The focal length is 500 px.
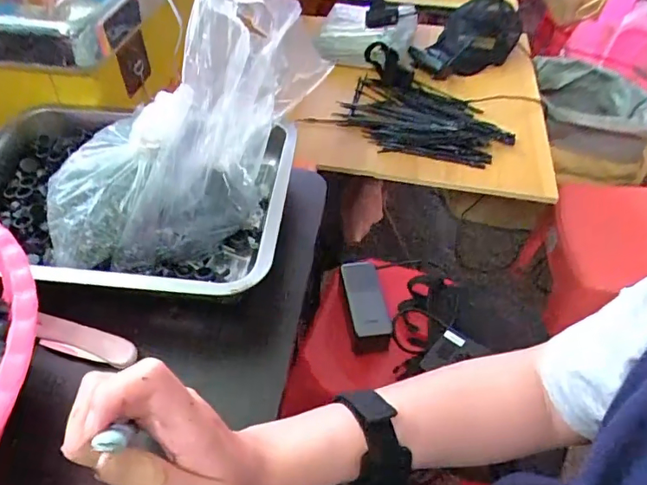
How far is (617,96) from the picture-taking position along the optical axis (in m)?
1.470

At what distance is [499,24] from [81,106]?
1065 millimetres

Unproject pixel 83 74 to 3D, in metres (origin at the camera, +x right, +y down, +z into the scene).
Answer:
(-0.253, -0.178, 0.517)

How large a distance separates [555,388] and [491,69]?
40.18 inches

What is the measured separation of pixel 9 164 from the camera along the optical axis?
1.623 feet

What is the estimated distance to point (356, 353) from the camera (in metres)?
0.711

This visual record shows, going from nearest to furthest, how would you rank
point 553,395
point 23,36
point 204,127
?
point 553,395
point 204,127
point 23,36

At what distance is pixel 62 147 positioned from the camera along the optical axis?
53.1 centimetres

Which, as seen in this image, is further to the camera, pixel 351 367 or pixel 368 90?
pixel 368 90

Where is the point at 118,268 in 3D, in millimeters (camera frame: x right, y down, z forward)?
(-177, 22, 424)

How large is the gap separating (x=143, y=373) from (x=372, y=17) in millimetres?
1173

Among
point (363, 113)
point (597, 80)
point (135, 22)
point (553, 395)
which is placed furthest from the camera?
point (597, 80)

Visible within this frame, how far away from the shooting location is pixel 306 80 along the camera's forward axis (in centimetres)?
57.3

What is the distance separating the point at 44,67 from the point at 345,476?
48.6cm

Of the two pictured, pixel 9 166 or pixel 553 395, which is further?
pixel 9 166

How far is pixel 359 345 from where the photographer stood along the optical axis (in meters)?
0.711

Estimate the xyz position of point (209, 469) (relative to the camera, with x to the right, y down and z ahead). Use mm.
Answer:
(-57, 112, 246)

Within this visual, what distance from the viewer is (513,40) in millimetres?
1297

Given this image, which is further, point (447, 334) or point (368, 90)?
point (368, 90)

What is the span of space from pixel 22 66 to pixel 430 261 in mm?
1287

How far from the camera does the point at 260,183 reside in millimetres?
541

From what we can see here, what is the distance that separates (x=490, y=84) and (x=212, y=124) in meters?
0.922

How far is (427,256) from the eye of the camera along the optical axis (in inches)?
62.64
